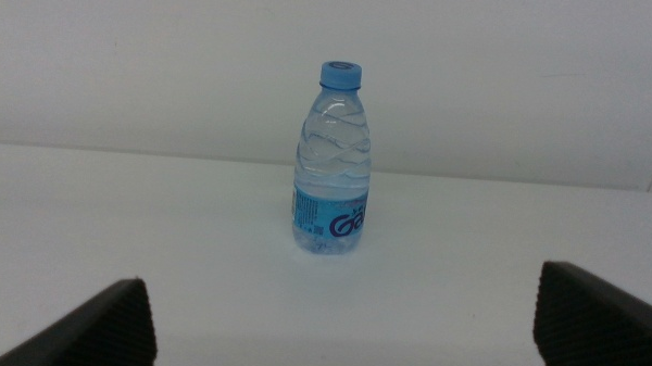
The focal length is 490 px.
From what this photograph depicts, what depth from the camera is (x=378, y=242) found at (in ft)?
1.572

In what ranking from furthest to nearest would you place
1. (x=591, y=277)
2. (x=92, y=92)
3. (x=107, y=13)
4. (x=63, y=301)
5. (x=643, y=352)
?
(x=92, y=92)
(x=107, y=13)
(x=63, y=301)
(x=591, y=277)
(x=643, y=352)

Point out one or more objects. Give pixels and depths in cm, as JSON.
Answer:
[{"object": "bottle", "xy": [333, 164], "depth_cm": 38.8}]

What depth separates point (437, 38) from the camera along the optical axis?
1.908ft

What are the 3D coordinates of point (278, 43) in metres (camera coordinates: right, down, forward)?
(-0.056, -0.164, 0.582)

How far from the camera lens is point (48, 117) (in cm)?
61.8

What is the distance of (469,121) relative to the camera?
0.634 metres

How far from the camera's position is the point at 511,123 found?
636 millimetres

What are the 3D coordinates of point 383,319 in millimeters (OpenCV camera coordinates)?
(45, 107, 383)

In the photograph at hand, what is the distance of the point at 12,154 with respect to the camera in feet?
1.837

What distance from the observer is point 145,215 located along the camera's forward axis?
0.478m

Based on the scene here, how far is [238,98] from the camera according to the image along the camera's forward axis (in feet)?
2.006

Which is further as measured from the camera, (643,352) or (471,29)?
(471,29)

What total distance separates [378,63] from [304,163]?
0.817 feet

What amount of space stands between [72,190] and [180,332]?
0.804 ft

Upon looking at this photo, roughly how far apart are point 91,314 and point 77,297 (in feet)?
1.004

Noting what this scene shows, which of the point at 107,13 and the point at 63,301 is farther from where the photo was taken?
the point at 107,13

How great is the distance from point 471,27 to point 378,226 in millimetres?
262
